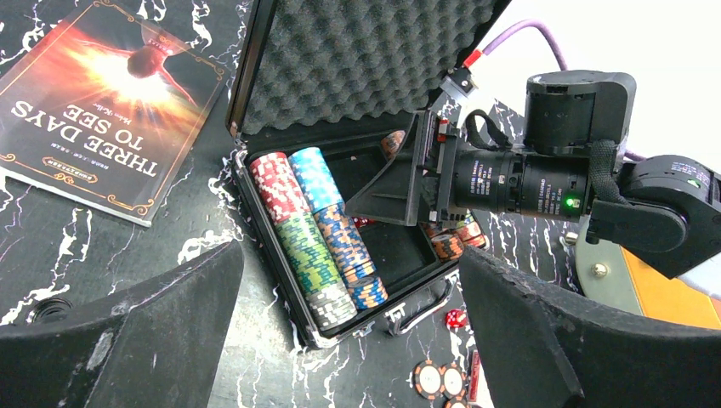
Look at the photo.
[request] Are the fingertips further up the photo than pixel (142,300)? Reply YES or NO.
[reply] YES.
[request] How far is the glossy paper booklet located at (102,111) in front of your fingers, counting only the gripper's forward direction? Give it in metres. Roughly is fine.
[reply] Roughly 0.20 m ahead of the tips.
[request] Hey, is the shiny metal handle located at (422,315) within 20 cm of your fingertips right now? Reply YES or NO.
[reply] NO
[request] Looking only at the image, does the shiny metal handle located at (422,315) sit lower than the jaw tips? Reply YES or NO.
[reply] YES.
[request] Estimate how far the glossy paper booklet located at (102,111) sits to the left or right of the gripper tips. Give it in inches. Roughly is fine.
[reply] Best guess: 9 in left.
